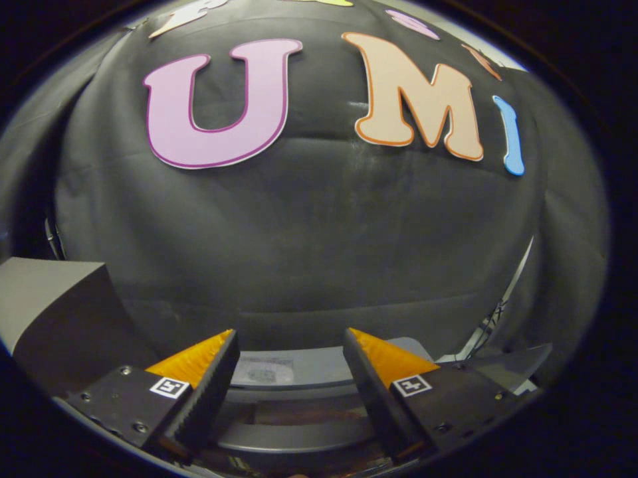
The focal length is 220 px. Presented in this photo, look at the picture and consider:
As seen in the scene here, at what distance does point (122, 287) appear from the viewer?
420 mm

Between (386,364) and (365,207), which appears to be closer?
(386,364)

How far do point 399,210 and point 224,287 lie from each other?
0.460 meters

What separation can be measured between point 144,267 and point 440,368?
1.987ft

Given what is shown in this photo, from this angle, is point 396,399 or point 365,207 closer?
point 396,399

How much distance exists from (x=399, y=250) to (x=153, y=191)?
0.600m

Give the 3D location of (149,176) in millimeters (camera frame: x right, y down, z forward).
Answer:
(-364, -166, 352)

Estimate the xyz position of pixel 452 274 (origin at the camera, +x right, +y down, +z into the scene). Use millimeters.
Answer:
(411, 118, 570)

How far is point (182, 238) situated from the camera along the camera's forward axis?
415 mm

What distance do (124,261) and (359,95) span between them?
727 millimetres

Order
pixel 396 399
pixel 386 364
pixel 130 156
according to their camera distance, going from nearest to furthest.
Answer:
pixel 396 399 < pixel 386 364 < pixel 130 156

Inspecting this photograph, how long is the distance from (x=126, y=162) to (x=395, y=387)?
614 millimetres

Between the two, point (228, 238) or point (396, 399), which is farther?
point (228, 238)

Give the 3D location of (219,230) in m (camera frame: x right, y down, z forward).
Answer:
(-0.210, -0.024, 0.429)

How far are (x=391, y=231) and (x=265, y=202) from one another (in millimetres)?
293

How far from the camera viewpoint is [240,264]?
46.2 centimetres

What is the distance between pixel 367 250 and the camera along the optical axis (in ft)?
1.651

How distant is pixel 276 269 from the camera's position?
0.480 meters

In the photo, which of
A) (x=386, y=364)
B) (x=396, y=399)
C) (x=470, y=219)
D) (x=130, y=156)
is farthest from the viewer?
(x=470, y=219)

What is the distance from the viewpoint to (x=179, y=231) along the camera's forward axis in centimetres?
40.8

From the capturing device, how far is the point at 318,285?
19.99 inches

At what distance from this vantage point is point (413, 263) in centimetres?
53.2

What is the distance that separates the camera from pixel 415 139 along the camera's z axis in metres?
0.417
